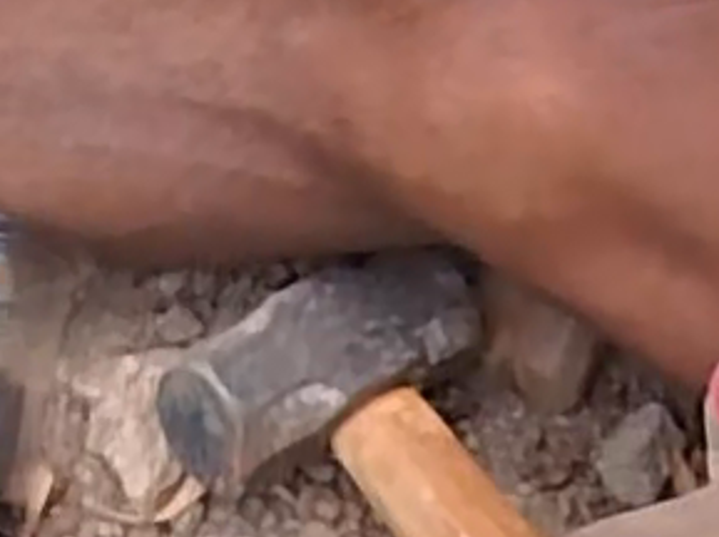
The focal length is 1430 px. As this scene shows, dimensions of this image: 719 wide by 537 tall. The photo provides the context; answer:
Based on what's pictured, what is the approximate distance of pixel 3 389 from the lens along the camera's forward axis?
47.9 centimetres

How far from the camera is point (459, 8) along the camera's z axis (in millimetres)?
383

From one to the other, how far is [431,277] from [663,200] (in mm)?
117

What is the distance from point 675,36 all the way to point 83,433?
0.236 m

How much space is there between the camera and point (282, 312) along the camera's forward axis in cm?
45.0

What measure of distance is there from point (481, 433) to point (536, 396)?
0.024 m

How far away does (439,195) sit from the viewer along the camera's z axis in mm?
393

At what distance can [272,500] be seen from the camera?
476 millimetres

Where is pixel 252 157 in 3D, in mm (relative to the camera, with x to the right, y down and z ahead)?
(-31, -32, 418)

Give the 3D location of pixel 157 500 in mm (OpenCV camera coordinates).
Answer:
(-64, 74, 458)

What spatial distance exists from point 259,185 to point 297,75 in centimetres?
3.7

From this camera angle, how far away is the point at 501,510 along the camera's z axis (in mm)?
445

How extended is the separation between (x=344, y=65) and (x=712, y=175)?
10.1cm

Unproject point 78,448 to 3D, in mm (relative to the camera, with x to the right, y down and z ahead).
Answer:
(-94, 60, 479)

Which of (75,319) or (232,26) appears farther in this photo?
(75,319)

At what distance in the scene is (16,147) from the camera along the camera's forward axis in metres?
0.421

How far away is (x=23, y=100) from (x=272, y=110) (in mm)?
75

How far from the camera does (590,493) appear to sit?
0.515m

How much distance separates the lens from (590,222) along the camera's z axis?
388 millimetres
